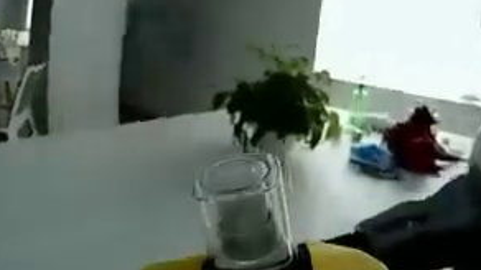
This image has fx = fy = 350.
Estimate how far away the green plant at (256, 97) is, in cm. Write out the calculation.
True span ≈ 37.2 cm
Edge pixels: (213, 97), (328, 97)
Span in pixels = 328 - 213 = 115 px
Distance from the camera = focal length * true span / span in pixels = 350 * 37.2 / 115 = 113.2 cm
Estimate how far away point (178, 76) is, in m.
3.48
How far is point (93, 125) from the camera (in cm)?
290.4
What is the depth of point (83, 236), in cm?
57.9
